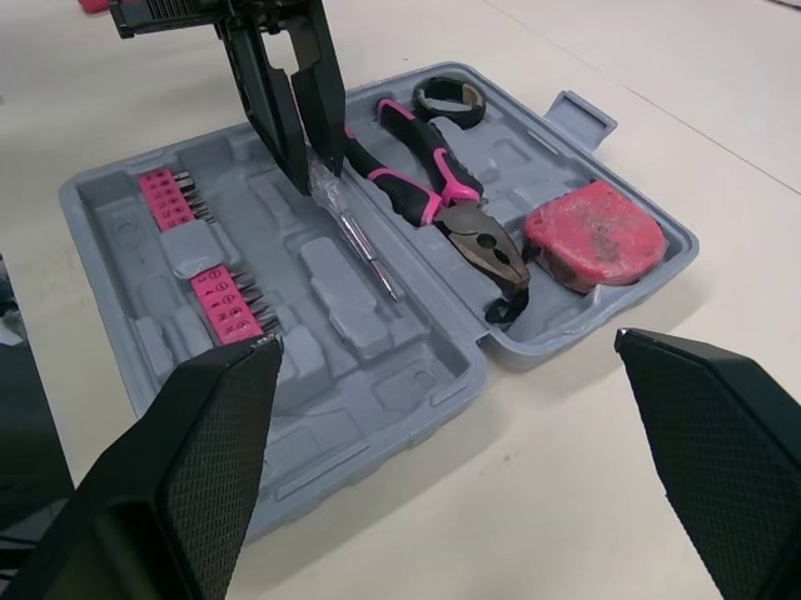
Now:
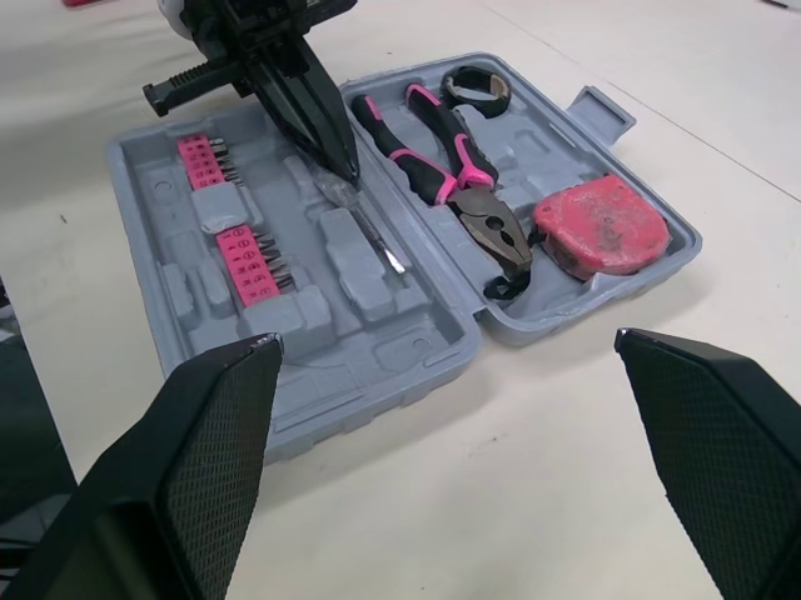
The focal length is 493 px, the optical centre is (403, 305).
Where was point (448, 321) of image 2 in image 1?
[450, 352]
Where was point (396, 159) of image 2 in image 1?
[374, 179]
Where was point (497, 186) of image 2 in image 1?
[483, 201]
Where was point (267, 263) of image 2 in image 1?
[249, 305]
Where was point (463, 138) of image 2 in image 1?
[442, 152]
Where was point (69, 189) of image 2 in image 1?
[23, 239]
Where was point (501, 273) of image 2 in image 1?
[499, 294]
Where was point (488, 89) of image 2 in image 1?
[461, 99]
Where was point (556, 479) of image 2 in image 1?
[582, 513]
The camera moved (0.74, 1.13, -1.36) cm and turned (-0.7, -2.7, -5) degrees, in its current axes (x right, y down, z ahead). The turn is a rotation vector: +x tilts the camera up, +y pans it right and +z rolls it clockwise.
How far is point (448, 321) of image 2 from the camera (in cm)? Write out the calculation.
Match in image 1: (450, 352)
Lens distortion: small
Corrected for the turn = (450, 352) rotated by (0.7, 2.7, 5) degrees = (469, 351)
Shift in y = 351 − 321 = 30 px
Pixels from centre = 351 − 305 = 46 px
Depth = (focal length × move down − pixels from centre × move ahead) ÷ shift = (493 × 1.13 − 46 × (-1.36)) ÷ 30 = (557.09 − (-62.56)) ÷ 30 = 619.65 ÷ 30 = 20.7 cm
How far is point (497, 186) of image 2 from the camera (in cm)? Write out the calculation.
Match in image 1: (483, 201)
Lens distortion: small
Corrected for the turn = (483, 201) rotated by (0.7, 2.7, 5) degrees = (516, 202)
Shift in x = 516 − 497 = 19 px
Pixels from centre = 516 − 403 = 113 px
Depth = (focal length × move right − pixels from centre × move ahead) ÷ shift = (493 × 0.74 − 113 × (-1.36)) ÷ 19 = (364.82 − (-153.68)) ÷ 19 = 518.5 ÷ 19 = 27.3 cm
